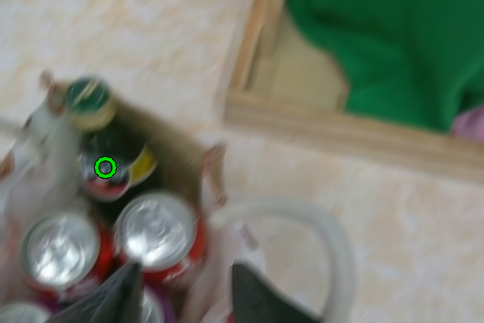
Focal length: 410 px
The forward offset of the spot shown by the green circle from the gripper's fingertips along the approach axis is 4.8in.
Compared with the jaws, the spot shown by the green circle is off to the left.
